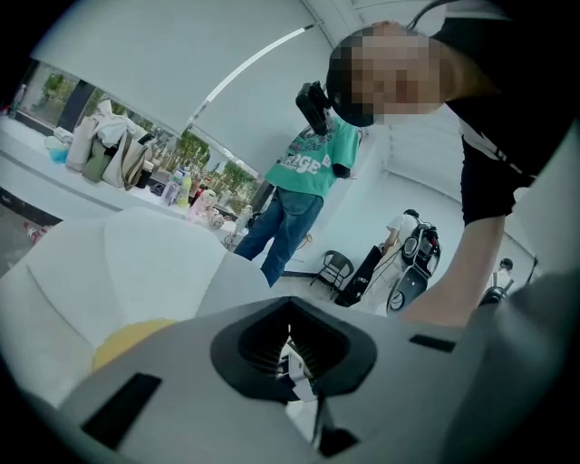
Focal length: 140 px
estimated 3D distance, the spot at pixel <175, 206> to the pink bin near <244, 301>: Not in view
